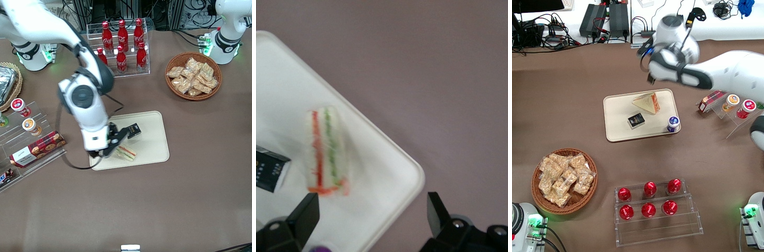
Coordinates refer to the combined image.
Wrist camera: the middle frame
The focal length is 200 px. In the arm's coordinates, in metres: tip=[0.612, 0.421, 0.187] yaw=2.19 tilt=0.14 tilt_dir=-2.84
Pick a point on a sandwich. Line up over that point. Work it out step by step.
Sandwich: at (327, 153)
Spot straight below the gripper: (377, 158)
Gap right in the picture: about -0.066 m
Gap up in the picture: about 0.020 m
Picture right, in the arm's axes = (cos(yaw), sin(yaw)) = (cos(2.19), sin(2.19)) = (-0.580, 0.814)
Picture up, in the arm's axes = (-sin(yaw), cos(yaw)) = (-0.814, -0.580)
Move = gap right * picture right + gap up * picture up = -0.066 * (-0.580, 0.814) + 0.020 * (-0.814, -0.580) = (0.022, -0.065) m
New position = tip + move = (0.612, 0.421) + (0.022, -0.065) = (0.634, 0.356) m
Distance to move = sqrt(0.022^2 + (-0.065)^2) = 0.069 m
Lined up already (within 0.02 m)? 0.069 >= 0.02, so no
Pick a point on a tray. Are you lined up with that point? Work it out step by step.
Tray: at (265, 78)
Spot straight below the gripper: (377, 158)
Gap right in the picture: about -0.185 m
Gap up in the picture: about 0.139 m
Picture right, in the arm's axes = (cos(yaw), sin(yaw)) = (cos(2.19), sin(2.19)) = (-0.580, 0.814)
Picture up, in the arm's axes = (-sin(yaw), cos(yaw)) = (-0.814, -0.580)
Move = gap right * picture right + gap up * picture up = -0.185 * (-0.580, 0.814) + 0.139 * (-0.814, -0.580) = (-0.006, -0.231) m
New position = tip + move = (0.612, 0.421) + (-0.006, -0.231) = (0.606, 0.190) m
Distance to move = sqrt((-0.006)^2 + (-0.231)^2) = 0.231 m
Lined up (within 0.02 m)? 0.231 >= 0.02, so no
